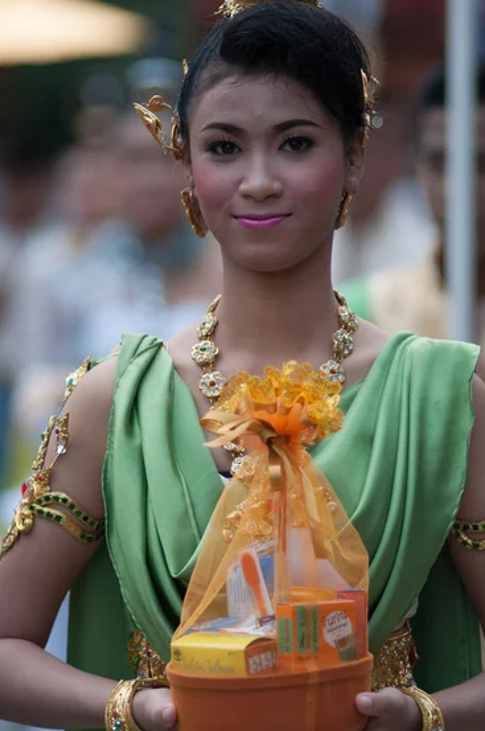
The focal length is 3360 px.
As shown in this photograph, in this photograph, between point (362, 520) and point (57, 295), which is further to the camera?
point (57, 295)

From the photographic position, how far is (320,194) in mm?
5868

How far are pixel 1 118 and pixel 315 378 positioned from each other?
15.5 m

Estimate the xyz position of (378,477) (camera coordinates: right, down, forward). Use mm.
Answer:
(235, 194, 5813)

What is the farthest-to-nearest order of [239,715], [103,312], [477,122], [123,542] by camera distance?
[103,312] > [477,122] > [123,542] > [239,715]

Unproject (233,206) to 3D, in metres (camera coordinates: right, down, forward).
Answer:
(-0.02, -0.28, 5.87)

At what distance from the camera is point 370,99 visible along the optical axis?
6142 mm

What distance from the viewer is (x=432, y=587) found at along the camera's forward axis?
6.19 meters

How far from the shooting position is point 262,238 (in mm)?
5879

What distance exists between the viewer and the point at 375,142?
51.1ft

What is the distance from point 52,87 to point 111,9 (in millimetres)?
1674

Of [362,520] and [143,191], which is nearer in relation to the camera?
[362,520]

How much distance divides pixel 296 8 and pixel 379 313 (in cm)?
399

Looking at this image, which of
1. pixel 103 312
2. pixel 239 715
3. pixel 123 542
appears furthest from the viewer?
pixel 103 312

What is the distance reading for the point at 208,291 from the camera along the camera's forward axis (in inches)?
543

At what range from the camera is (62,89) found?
787 inches

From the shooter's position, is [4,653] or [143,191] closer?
[4,653]

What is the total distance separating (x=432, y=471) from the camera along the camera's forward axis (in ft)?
19.2

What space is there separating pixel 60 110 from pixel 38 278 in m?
3.87

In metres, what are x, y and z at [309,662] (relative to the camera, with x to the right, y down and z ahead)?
(0.10, 0.44, 5.03)

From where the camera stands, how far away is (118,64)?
18.8m

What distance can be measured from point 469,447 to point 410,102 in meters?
9.40

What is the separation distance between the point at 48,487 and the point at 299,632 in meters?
1.19
